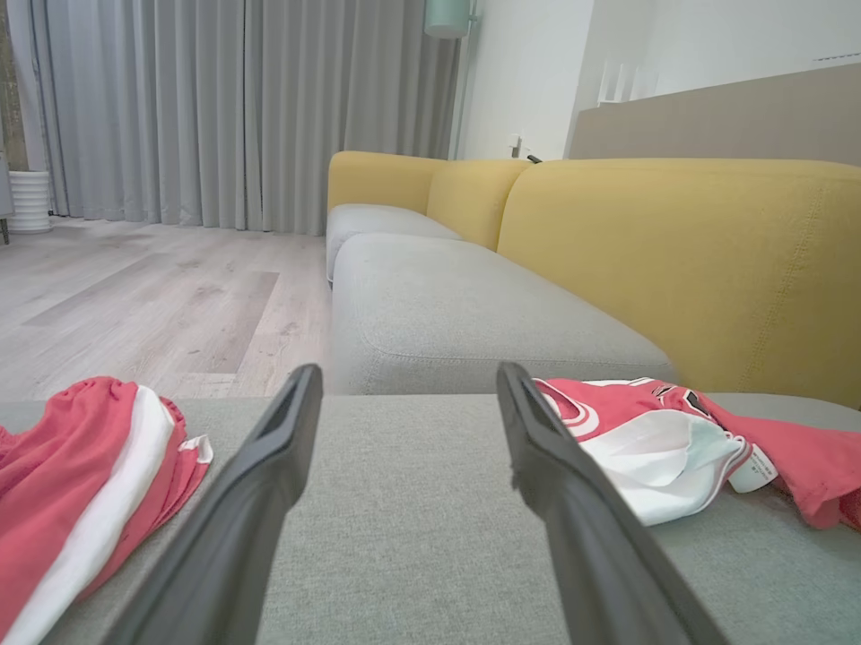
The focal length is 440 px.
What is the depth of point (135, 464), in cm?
23.8
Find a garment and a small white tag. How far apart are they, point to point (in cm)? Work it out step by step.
Garment: pixel (13, 516), depth ≈ 19.3 cm
Small white tag: pixel (754, 473), depth ≈ 30.0 cm
Gap in the image plane ≈ 42.5 cm
Depth gap = 30.0 - 19.3 = 10.7 cm
Total distance = √(gap in the image plane² + depth gap²) = √(42.5² + 10.7²) = 43.8 cm
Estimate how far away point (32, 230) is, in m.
2.558
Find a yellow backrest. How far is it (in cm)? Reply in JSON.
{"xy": [751, 258], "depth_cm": 66.3}
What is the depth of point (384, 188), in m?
2.770
